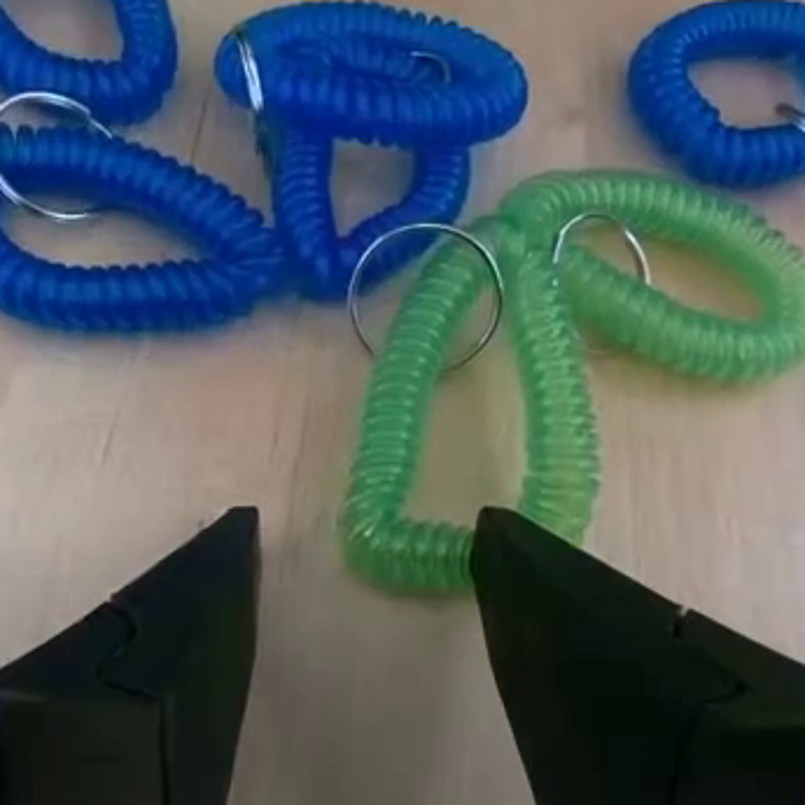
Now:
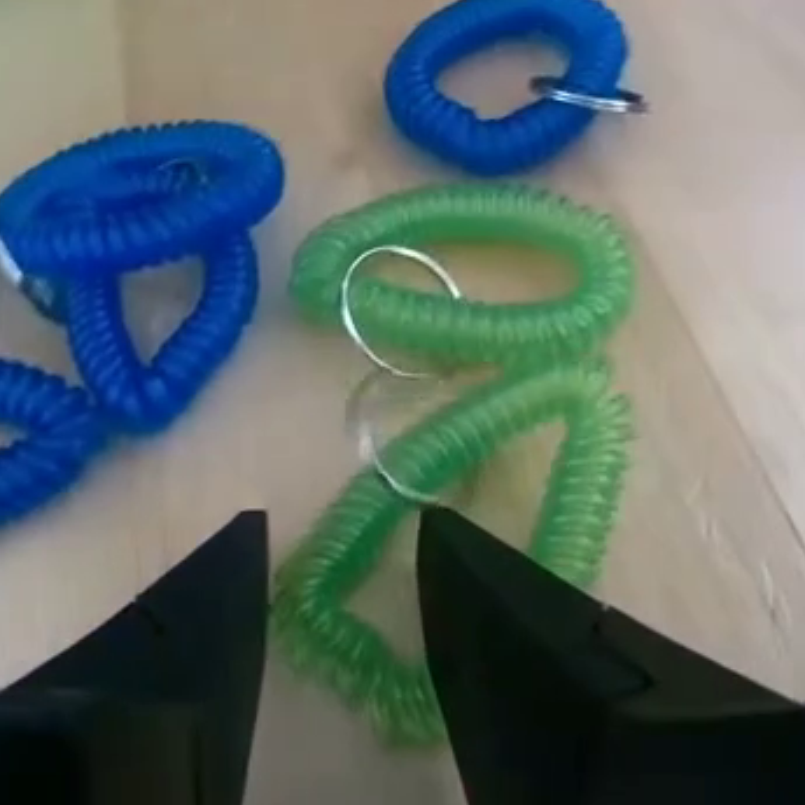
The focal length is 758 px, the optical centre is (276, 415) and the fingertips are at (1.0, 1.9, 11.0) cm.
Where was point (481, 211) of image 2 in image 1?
[698, 215]
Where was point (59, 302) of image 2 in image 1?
[272, 146]
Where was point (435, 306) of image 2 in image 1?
[632, 290]
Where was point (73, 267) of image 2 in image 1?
[298, 115]
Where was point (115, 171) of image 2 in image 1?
[361, 41]
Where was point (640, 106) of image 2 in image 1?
out of view
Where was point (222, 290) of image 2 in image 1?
[431, 191]
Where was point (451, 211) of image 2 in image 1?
[669, 204]
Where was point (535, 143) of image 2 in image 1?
[767, 165]
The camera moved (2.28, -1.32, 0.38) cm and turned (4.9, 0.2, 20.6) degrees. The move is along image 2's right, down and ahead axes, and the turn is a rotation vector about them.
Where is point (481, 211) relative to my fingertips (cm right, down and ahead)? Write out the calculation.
Match in image 1: (698, 215)
Lens distortion: small
Without the rotation = (698, 215) rotated by (-4.9, -0.2, -20.6) degrees = (600, 152)
Shift in x = 600 − 481 = 119 px
Pixels from centre = 600 − 276 = 324 px
Depth = (focal length × move right − pixels from centre × move ahead) ÷ shift = (758 × 2.28 − 324 × 0.38) ÷ 119 = (1728.24 − 123.12) ÷ 119 = 1605.12 ÷ 119 = 13.5 cm
Right of the camera = (x − centre x) × depth ÷ focal length = (481 − 276) × 13.5 ÷ 758 = 3.7 cm
Down from the camera = (y − centre y) × depth ÷ focal length = (211 − 415) × 13.5 ÷ 758 = -3.6 cm
Offset = (right, down, depth) − fingertips = (3.7, -3.6, 13.5) − (1.0, 1.9, 11.0) = (2.7, -5.5, 2.5) cm
Between the fingers? no
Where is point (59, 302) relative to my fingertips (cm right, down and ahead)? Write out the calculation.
Match in image 1: (272, 146)
Lens distortion: small
Without the rotation = (272, 146) rotated by (-4.9, -0.2, -20.6) degrees = (189, 234)
Shift in x = 189 − 59 = 130 px
Pixels from centre = 189 − 276 = -87 px
Depth = (focal length × move right − pixels from centre × move ahead) ÷ shift = (758 × 2.28 − (-87) × 0.38) ÷ 130 = (1728.24 − (-33.06)) ÷ 130 = 1761.3 ÷ 130 = 13.5 cm
Right of the camera = (x − centre x) × depth ÷ focal length = (59 − 276) × 13.5 ÷ 758 = -3.9 cm
Down from the camera = (y − centre y) × depth ÷ focal length = (302 − 415) × 13.5 ÷ 758 = -2.0 cm
Offset = (right, down, depth) − fingertips = (-3.9, -2.0, 13.5) − (1.0, 1.9, 11.0) = (-4.9, -3.9, 2.5) cm
Between the fingers? no
